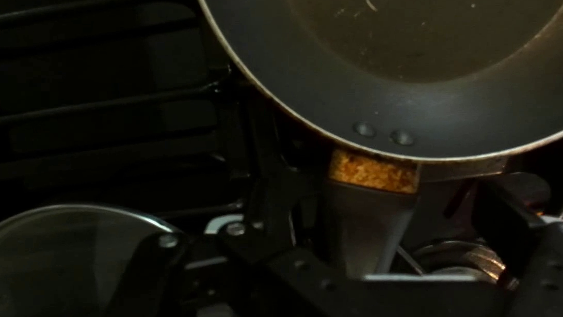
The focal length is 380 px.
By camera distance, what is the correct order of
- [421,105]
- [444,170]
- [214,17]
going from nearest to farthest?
1. [214,17]
2. [421,105]
3. [444,170]

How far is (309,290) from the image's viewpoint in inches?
3.27

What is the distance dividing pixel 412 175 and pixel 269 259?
0.285ft

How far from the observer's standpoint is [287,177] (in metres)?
0.230

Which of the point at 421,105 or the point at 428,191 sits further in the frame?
the point at 428,191

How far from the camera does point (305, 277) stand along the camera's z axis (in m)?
0.087

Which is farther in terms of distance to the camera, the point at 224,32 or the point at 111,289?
the point at 111,289

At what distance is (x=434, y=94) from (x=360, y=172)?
0.055 meters

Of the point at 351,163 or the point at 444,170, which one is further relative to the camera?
the point at 444,170

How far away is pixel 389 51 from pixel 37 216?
206 millimetres

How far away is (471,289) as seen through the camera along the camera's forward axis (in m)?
0.091

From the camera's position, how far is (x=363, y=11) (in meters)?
0.174

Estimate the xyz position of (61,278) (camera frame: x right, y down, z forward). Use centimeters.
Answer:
(-13.4, 7.3, 23.9)

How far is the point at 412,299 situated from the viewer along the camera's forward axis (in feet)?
0.287

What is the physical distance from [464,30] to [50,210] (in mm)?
232

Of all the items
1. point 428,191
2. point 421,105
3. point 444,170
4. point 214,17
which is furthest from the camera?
point 428,191

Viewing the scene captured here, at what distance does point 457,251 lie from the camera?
257 mm

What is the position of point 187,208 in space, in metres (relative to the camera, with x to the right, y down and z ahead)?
(-0.053, 0.029, 0.218)

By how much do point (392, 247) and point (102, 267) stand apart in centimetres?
17.3

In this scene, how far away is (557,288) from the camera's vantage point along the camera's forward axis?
8.1cm

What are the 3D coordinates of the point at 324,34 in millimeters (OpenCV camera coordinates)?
(21, -59, 178)

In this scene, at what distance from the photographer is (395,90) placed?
0.175m

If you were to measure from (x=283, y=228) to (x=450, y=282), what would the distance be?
0.494 feet
